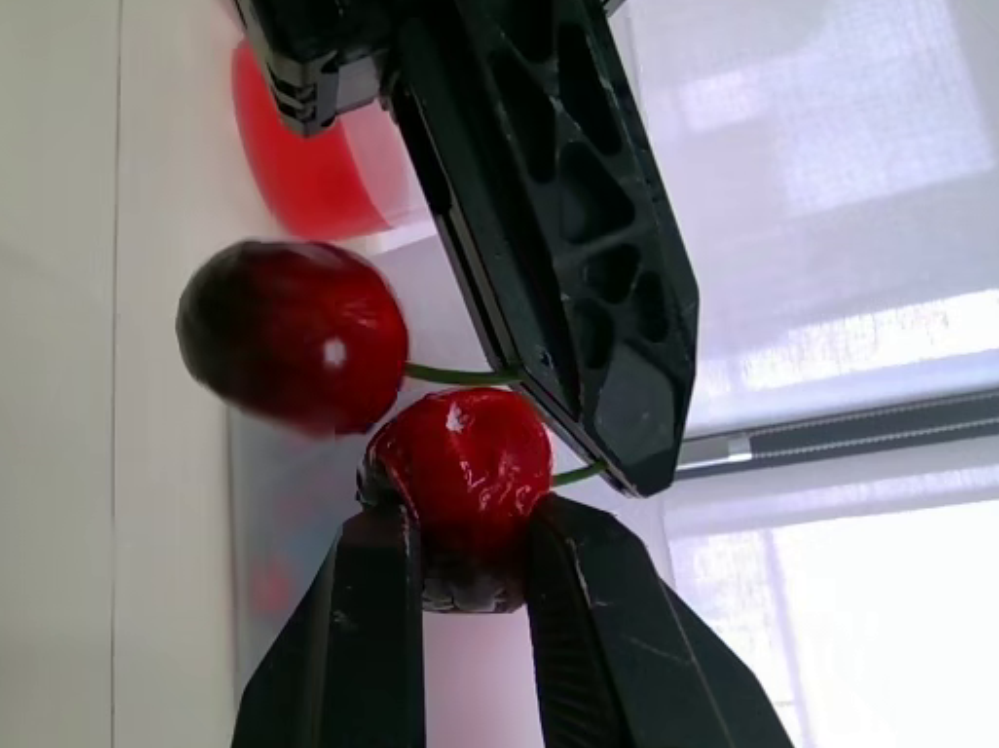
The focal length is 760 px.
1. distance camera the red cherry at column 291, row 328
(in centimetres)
Roughly 10.0 centimetres
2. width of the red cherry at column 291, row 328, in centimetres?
Roughly 3.2 centimetres
